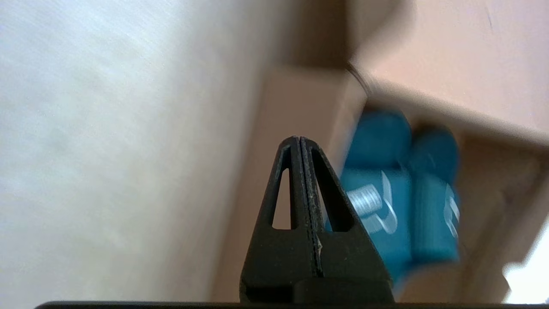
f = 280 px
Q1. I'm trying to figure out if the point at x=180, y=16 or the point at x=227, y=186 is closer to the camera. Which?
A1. the point at x=180, y=16

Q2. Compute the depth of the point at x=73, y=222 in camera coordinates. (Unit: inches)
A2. 9.1in

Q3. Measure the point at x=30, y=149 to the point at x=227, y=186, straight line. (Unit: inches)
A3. 6.1in

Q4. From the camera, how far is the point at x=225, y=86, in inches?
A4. 9.6in

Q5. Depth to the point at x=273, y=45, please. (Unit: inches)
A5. 9.8in

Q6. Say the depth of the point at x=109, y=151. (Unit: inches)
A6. 8.8in

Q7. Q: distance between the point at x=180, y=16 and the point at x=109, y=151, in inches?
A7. 4.7in

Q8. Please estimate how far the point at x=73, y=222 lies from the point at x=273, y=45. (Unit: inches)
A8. 9.0in

